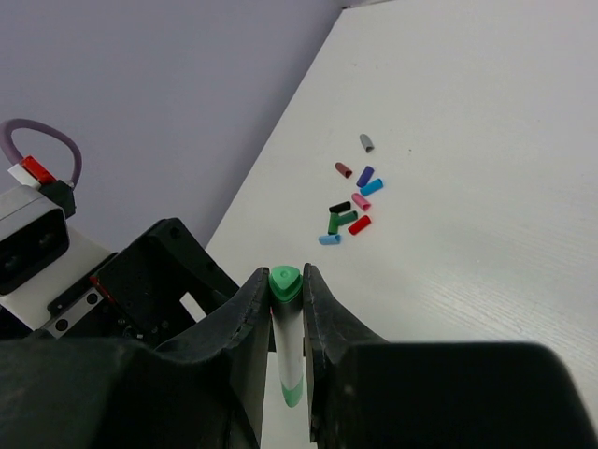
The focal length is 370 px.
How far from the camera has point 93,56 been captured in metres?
0.553

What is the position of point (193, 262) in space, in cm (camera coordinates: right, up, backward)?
(-6.7, -2.2, -23.2)

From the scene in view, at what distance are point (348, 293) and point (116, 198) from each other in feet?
1.435

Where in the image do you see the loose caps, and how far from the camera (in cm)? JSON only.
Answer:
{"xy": [344, 206], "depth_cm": 50.5}

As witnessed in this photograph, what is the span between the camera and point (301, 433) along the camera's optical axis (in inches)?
16.45

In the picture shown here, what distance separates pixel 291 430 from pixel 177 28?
2.048 feet

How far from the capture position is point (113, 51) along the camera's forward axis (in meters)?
0.565

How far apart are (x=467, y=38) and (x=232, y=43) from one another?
398 mm

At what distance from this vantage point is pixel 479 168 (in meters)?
0.402

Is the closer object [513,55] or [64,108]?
[513,55]

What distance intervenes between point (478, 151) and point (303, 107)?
14.29 inches

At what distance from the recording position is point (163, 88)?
2.044 ft

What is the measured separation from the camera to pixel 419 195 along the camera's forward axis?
1.441ft

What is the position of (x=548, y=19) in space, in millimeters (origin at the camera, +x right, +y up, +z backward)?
(283, 237, -417)

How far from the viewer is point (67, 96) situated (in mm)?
549

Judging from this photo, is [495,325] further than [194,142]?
No

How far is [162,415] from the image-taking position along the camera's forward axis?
0.041 metres
